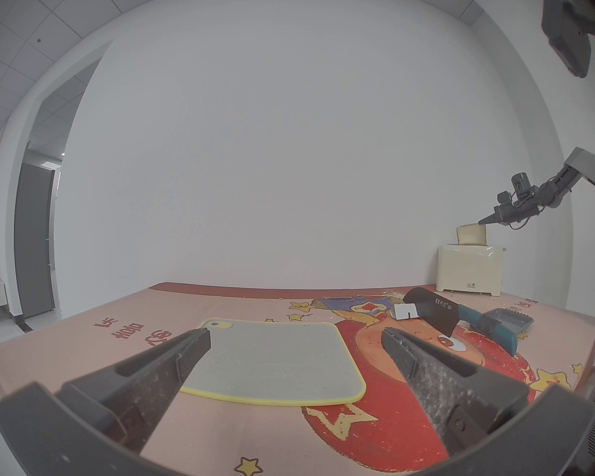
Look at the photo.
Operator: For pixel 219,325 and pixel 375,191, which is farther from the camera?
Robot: pixel 375,191
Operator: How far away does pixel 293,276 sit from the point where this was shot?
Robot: approx. 0.615 m
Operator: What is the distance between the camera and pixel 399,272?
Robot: approx. 0.634 m
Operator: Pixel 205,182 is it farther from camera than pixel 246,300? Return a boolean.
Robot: true
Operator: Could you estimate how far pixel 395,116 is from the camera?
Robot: approx. 0.637 m
